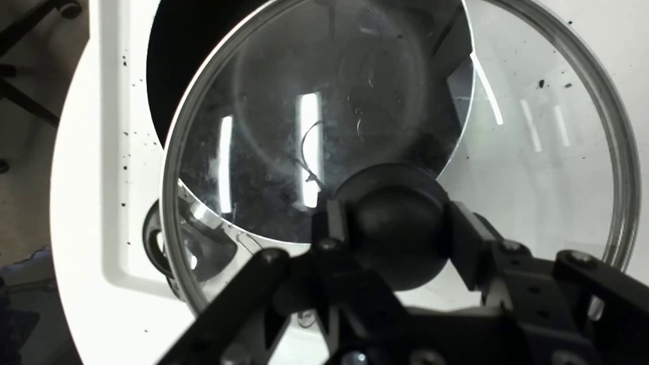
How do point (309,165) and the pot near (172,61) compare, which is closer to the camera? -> Point (309,165)
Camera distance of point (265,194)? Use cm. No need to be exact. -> 23 centimetres
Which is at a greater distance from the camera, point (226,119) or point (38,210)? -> Point (38,210)
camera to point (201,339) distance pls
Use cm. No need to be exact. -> 8 centimetres
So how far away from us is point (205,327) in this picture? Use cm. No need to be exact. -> 9 centimetres
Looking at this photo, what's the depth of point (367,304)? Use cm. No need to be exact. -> 9 centimetres
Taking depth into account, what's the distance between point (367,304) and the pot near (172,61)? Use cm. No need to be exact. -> 27 centimetres
